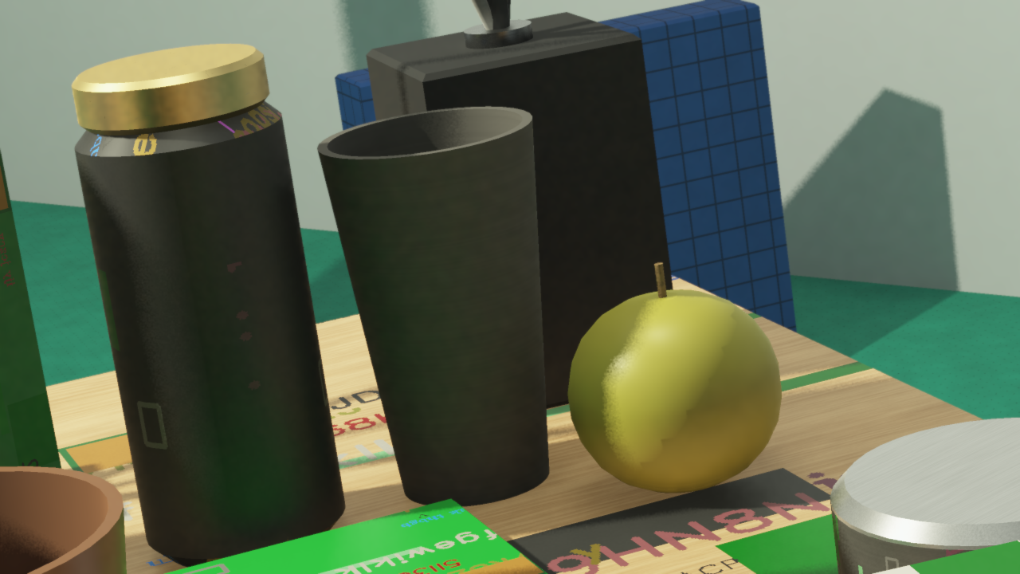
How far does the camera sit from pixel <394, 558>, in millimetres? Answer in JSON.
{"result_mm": 731}
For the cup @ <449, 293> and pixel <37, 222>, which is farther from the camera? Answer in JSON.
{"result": "pixel <37, 222>"}
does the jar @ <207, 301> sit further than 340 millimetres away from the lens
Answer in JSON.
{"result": true}
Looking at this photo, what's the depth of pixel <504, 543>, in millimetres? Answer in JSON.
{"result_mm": 731}
